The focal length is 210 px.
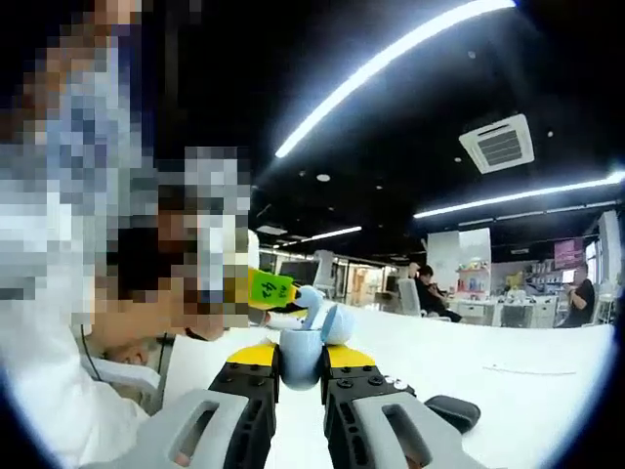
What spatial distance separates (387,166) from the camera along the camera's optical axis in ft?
8.975

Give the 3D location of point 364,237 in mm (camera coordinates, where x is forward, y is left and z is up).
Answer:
(5542, -1682, 268)

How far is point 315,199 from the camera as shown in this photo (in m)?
4.273

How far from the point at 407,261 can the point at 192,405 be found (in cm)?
596.6

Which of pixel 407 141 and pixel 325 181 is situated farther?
pixel 325 181

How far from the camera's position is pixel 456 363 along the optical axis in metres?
0.334

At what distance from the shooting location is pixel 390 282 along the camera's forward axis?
5.215m

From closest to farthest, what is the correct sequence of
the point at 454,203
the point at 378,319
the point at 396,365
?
the point at 396,365 → the point at 378,319 → the point at 454,203

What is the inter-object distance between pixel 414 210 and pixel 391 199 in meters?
0.684

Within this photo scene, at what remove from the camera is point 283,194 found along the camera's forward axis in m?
4.255

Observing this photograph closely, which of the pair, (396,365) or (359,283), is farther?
(359,283)

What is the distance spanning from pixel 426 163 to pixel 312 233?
3.867 meters

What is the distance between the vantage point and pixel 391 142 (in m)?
2.214

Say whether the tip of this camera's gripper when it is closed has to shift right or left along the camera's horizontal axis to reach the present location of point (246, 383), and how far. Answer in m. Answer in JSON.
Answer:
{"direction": "left", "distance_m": 0.033}

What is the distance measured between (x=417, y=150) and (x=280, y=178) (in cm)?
239.5

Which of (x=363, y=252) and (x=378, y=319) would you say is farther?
(x=363, y=252)

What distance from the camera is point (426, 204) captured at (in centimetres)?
348.0

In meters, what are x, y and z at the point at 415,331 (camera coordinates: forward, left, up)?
(0.704, -0.455, -0.343)

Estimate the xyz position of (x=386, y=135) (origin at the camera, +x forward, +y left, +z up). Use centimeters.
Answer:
(211.7, -101.0, 137.9)

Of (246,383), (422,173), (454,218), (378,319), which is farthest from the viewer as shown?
(454,218)

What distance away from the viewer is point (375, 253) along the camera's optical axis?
17.758 feet

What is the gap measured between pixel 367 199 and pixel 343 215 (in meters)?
0.998

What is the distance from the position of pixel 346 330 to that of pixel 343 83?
2.050m

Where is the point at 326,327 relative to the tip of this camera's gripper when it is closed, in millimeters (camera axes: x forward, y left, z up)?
(-28, 0, 14)

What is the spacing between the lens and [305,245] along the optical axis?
569.8 centimetres

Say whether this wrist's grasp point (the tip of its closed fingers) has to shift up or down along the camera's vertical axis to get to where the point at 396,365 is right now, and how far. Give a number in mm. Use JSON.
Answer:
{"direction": "down", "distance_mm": 214}

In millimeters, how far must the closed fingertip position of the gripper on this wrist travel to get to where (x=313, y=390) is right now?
232
